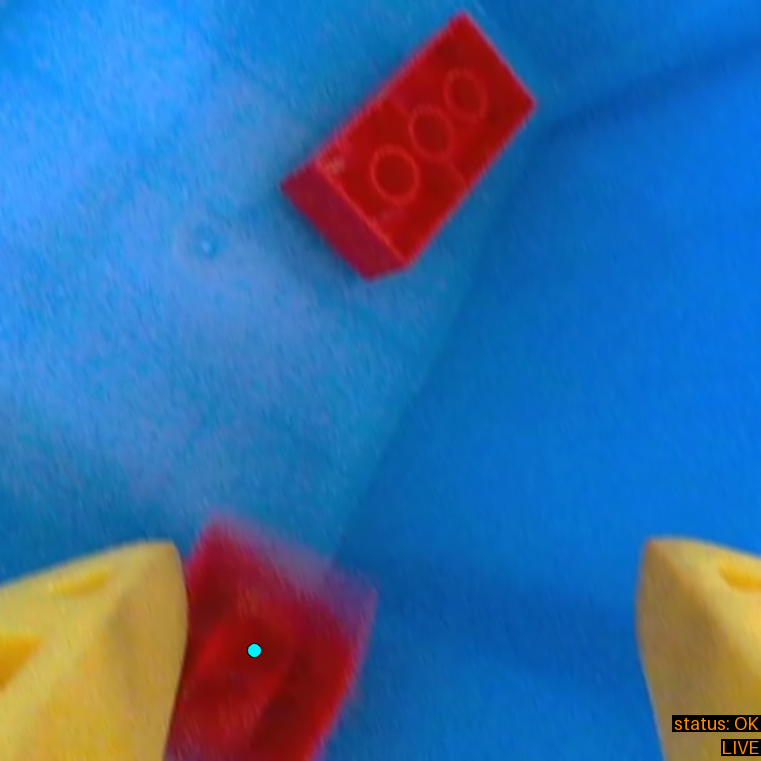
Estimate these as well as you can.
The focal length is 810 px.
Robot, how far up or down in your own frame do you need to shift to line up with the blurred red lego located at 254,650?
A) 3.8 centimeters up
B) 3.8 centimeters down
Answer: B
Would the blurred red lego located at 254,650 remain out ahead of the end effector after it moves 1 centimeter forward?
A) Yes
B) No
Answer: A
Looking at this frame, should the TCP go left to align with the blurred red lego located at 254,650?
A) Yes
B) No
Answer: A
